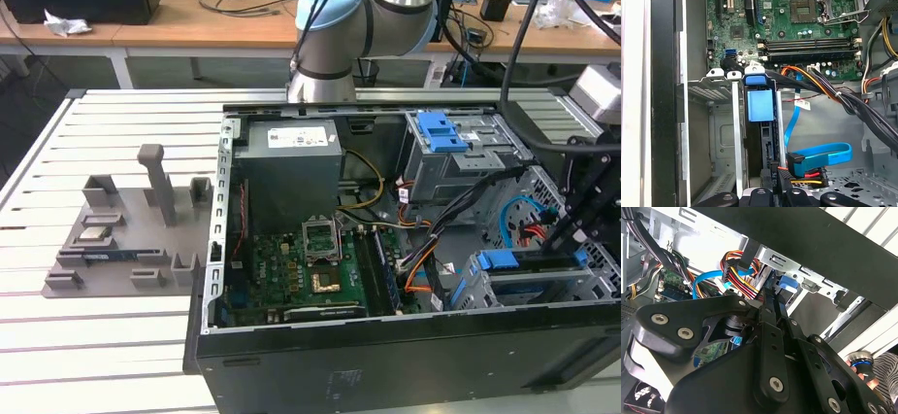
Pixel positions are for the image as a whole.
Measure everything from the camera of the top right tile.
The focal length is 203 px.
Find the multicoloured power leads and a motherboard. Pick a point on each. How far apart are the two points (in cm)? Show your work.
Multicoloured power leads: at (813, 175), depth ≈ 17.5 cm
Motherboard: at (804, 18), depth ≈ 33.1 cm
Difference across the image ≈ 20.4 cm
Depth difference = 33.1 - 17.5 = 15.6 cm
Distance = sqrt(difference across the image^2 + depth difference^2) = sqrt(20.4^2 + 15.6^2) = 25.7 cm
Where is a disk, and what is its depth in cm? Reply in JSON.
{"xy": [759, 104], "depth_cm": 17.6}
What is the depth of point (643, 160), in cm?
33.2
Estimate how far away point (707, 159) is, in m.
0.298
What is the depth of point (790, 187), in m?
0.128
